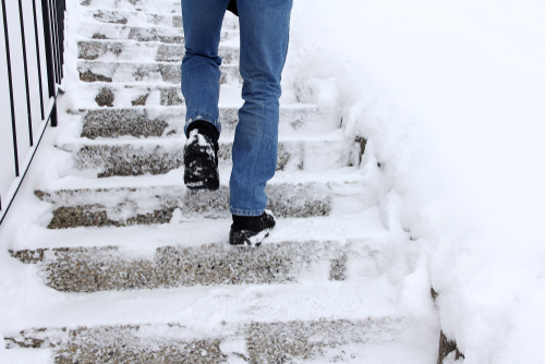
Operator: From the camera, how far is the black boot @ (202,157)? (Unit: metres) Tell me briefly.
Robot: Depth: 1.35m.
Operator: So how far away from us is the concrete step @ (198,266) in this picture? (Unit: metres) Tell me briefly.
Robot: It's roughly 1.46m from the lens.
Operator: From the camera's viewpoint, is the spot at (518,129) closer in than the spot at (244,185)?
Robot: no
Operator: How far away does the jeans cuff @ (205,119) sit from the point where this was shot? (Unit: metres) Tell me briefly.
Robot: 1.41m from the camera.
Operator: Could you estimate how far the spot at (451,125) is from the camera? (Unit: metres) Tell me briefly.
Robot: About 1.69m from the camera.
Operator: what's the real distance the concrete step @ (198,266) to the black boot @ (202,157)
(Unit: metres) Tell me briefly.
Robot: I get 0.41m.
